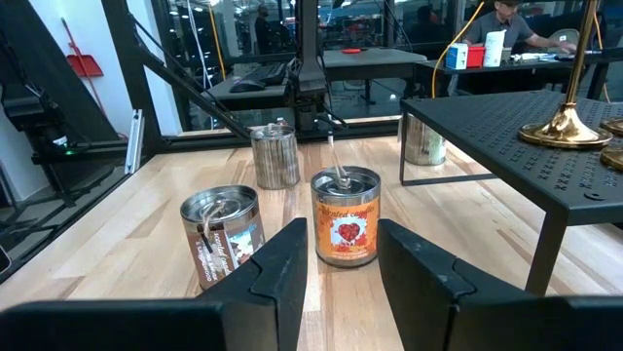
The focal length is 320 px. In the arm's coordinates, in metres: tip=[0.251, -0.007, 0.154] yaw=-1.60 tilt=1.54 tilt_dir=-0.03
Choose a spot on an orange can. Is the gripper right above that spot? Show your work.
Orange can: pixel (345, 198)
Spot straight below the gripper: below the image
Offset right in the image ≈ 0.012 m
Offset up in the image ≈ 0.188 m
Image right, in the arm's axes = (cos(yaw), sin(yaw)) = (cos(-1.60), sin(-1.60)) = (-0.029, -1.000)
Image up, in the arm's axes = (-sin(yaw), cos(yaw)) = (1.000, -0.029)
Move = offset right × image right + offset up × image up = 0.012 × (-0.029, -1.000) + 0.188 × (1.000, -0.029) = (0.188, -0.017) m
Target = tip + move = (0.251, -0.007) + (0.188, -0.017) = (0.439, -0.024) m
Distance to move = √(0.188² + (-0.017)²) = 0.189 m
Lined up (within 0.02 m)? 0.189 ≥ 0.02, so no
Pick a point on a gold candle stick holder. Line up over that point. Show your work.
Gold candle stick holder: pixel (566, 133)
Spot straight below the gripper: below the image
Offset right in the image ≈ 0.195 m
Offset up in the image ≈ 0.161 m
Image right, in the arm's axes = (cos(yaw), sin(yaw)) = (cos(-1.60), sin(-1.60)) = (-0.029, -1.000)
Image up, in the arm's axes = (-sin(yaw), cos(yaw)) = (1.000, -0.029)
Move = offset right × image right + offset up × image up = 0.195 × (-0.029, -1.000) + 0.161 × (1.000, -0.029) = (0.155, -0.200) m
Target = tip + move = (0.251, -0.007) + (0.155, -0.200) = (0.406, -0.207) m
Distance to move = √(0.155² + (-0.200)²) = 0.253 m
Lined up before moving (within 0.02 m)? 0.253 ≥ 0.02, so no
